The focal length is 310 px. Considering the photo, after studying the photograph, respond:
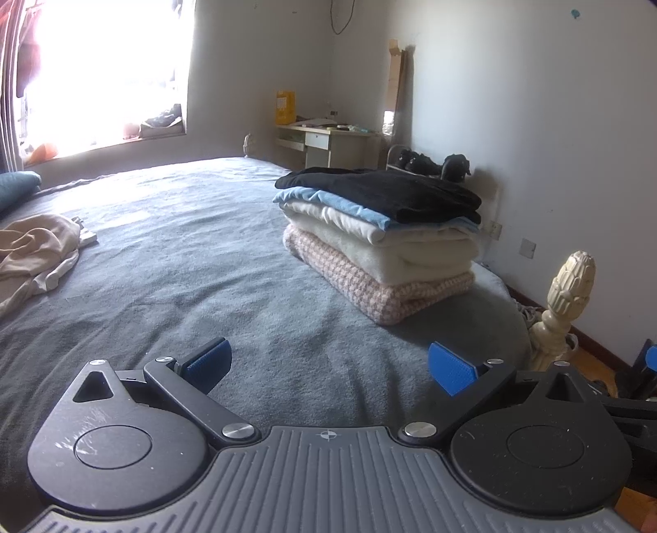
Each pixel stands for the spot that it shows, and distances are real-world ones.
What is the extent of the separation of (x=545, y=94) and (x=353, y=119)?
1.457m

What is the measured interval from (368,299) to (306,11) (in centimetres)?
261.6

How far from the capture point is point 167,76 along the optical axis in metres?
2.067

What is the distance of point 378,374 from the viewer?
0.346 m

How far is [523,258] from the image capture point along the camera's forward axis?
137.6cm

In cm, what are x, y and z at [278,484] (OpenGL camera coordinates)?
(-1.0, -4.0, -4.7)

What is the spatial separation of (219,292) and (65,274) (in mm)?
381

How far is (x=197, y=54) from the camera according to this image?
167.1 centimetres

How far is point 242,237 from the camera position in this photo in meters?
0.684

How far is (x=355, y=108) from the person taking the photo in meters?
2.125

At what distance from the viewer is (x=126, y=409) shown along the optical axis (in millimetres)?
61

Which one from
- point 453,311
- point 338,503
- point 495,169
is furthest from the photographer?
point 495,169

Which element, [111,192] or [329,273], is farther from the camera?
[111,192]

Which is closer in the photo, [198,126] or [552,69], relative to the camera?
[552,69]

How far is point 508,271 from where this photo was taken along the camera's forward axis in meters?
1.474

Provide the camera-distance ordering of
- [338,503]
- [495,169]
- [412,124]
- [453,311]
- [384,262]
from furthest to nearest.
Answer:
[412,124] → [495,169] → [453,311] → [384,262] → [338,503]

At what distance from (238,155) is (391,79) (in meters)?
1.249

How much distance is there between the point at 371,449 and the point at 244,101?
2.443 m

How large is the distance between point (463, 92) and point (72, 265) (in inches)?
73.13

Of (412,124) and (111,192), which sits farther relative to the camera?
(412,124)

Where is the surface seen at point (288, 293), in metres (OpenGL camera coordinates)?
(-0.065, -0.037, -0.494)

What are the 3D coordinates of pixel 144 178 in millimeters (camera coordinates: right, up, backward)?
(-844, 419, -1186)

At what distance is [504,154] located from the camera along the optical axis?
4.330 feet
